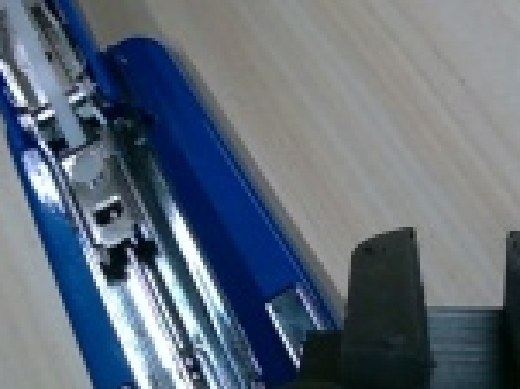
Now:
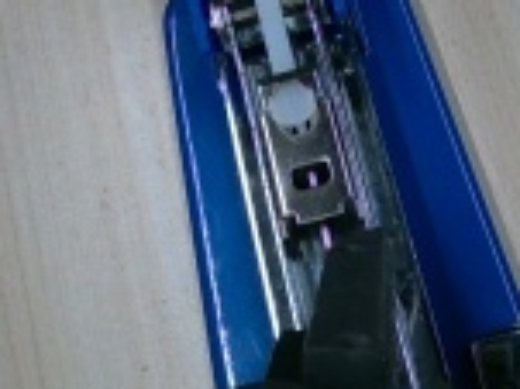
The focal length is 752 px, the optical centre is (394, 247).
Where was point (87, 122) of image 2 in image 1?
out of view
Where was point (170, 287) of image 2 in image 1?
[55, 333]
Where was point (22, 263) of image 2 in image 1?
out of view
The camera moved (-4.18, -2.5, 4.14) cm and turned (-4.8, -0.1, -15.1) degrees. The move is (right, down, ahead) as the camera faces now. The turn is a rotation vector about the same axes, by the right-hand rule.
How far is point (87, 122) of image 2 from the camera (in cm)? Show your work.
Match in image 1: out of view, so can't triangulate
Depth ≈ 15.7 cm
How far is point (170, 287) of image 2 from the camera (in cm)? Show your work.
Match in image 1: (55, 333)
Lens distortion: small
Without the rotation = (55, 333) rotated by (4.8, 0.1, 15.1) degrees = (54, 180)
Disparity in x = 54 - 170 = -116 px
Pixels from centre = 54 - 394 = -340 px
Depth = (focal length · move right - pixels from centre · move ahead) / disparity = (752 · (-4.18) - (-340) · 4.14) / (-116) = (-3143.36 - (-1407.6)) / (-116) = -1735.76 / (-116) = 15.0 cm
